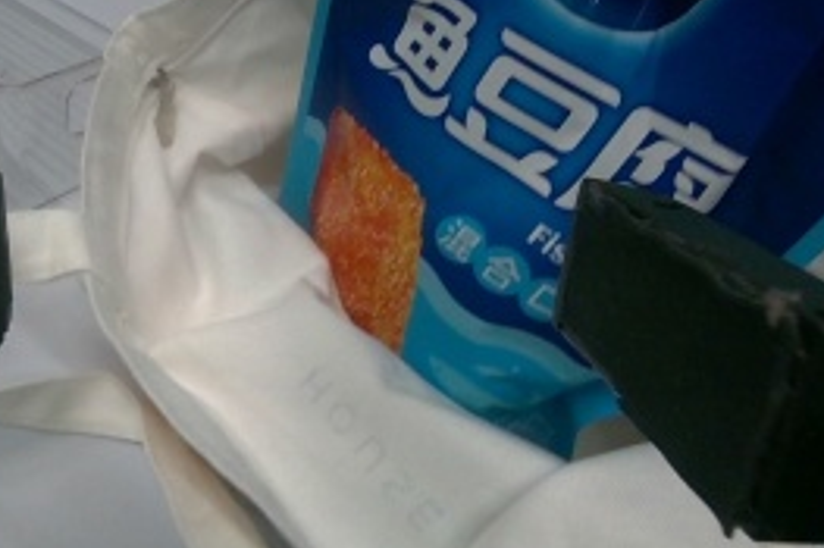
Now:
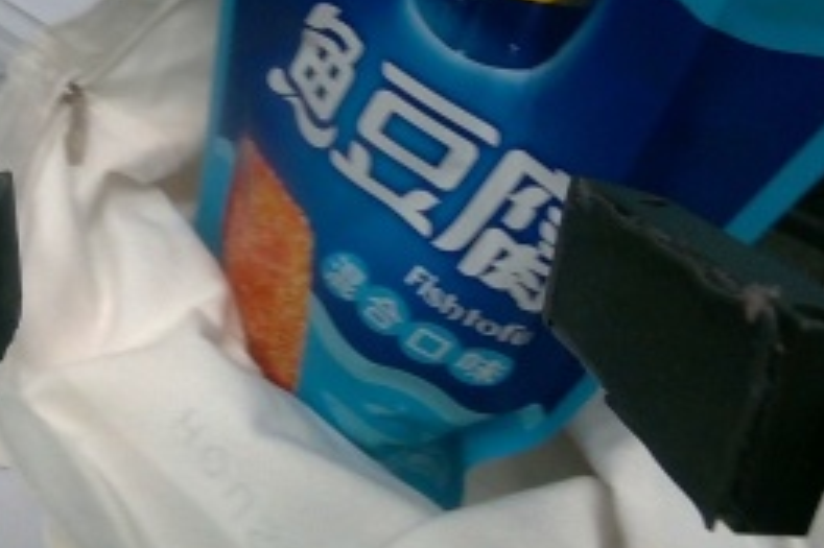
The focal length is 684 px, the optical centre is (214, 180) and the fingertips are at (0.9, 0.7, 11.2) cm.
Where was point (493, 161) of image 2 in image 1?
[616, 120]
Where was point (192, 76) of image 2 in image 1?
[271, 63]
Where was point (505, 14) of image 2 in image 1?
out of view
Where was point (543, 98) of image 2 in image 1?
[669, 57]
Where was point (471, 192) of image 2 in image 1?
[595, 151]
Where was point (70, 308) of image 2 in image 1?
[174, 280]
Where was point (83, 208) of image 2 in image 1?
[177, 187]
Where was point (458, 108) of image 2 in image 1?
[580, 70]
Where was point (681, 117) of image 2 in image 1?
out of view
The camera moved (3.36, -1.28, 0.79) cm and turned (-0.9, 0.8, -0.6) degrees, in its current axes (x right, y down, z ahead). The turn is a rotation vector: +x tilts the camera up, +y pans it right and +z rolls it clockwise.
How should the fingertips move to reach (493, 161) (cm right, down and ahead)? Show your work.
Same point in image 1: (616, 120)
Lens distortion: small
Corrected for the turn = (616, 120) rotated by (0.9, -0.8, 0.6) degrees = (604, 114)
Parallax in x = 604 - 493 = 111 px
Pixels from centre = 604 - 214 = 390 px
Depth = (focal length × move right - pixels from centre × move ahead) / parallax = (684 × 3.36 - 390 × 0.79) / 111 = (2298.24 - 308.1) / 111 = 1990.14 / 111 = 17.9 cm
Right of the camera = (x - centre x) × depth / focal length = (493 - 214) × 17.9 / 684 = 7.3 cm
Down from the camera = (y - centre y) × depth / focal length = (161 - 180) × 17.9 / 684 = -0.5 cm
From the fingertips = (right, down, depth) - fingertips = (7.3, -0.5, 17.9) - (0.9, 0.7, 11.2) = (6.4, -1.2, 6.7) cm
Between the fingers? no
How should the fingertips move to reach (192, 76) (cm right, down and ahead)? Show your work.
Same point in image 1: (271, 63)
Lens distortion: small
Corrected for the turn = (271, 63) rotated by (0.9, -0.8, 0.6) degrees = (263, 53)
Parallax in x = 263 - 192 = 71 px
Pixels from centre = 263 - 214 = 49 px
Depth = (focal length × move right - pixels from centre × move ahead) / parallax = (684 × 3.36 - 49 × 0.79) / 71 = (2298.24 - 38.71) / 71 = 2259.53 / 71 = 31.8 cm
Right of the camera = (x - centre x) × depth / focal length = (192 - 214) × 31.8 / 684 = -1.0 cm
Down from the camera = (y - centre y) × depth / focal length = (76 - 180) × 31.8 / 684 = -4.8 cm
From the fingertips = (right, down, depth) - fingertips = (-1.0, -4.8, 31.8) - (0.9, 0.7, 11.2) = (-1.9, -5.5, 20.6) cm
Between the fingers? no
